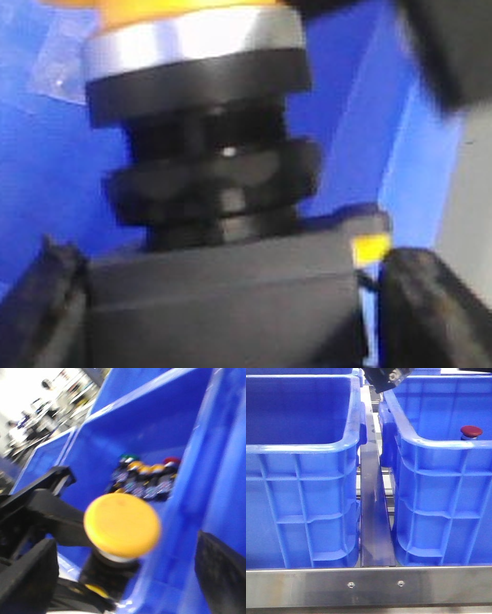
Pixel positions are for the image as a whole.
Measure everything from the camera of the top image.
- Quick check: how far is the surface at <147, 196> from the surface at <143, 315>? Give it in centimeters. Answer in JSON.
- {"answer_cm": 1.5}
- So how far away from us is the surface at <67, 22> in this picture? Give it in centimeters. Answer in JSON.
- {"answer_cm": 43.0}
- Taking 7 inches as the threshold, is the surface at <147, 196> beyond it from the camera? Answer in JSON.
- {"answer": false}
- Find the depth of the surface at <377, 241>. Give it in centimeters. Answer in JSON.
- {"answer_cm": 12.4}
